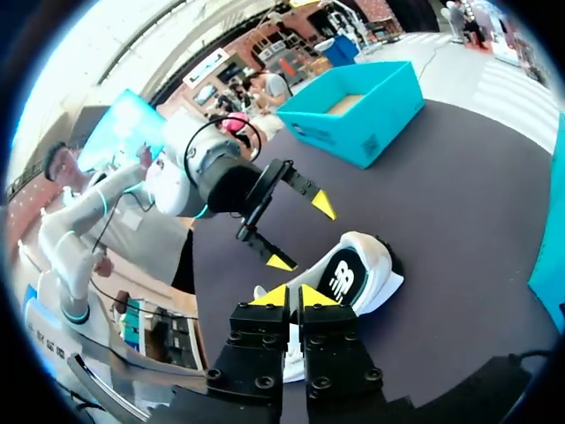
Q1. Identify the one closer to the camera: the spot at pixel (351, 63) or the spot at pixel (435, 118).
A1. The spot at pixel (435, 118).

Q2. how far the spot at pixel (424, 230) from the spot at pixel (145, 245)
A2. 971 mm.

Q3. camera distance: the spot at pixel (357, 160) less than the spot at pixel (156, 330)?
A3. Yes.

Q4. Given the spot at pixel (424, 230) and the spot at pixel (145, 245), return the one farther from the camera.
A4. The spot at pixel (145, 245).

Q5. Has the spot at pixel (198, 261) got more than 1000 mm of space between it and the camera?
A5. No.

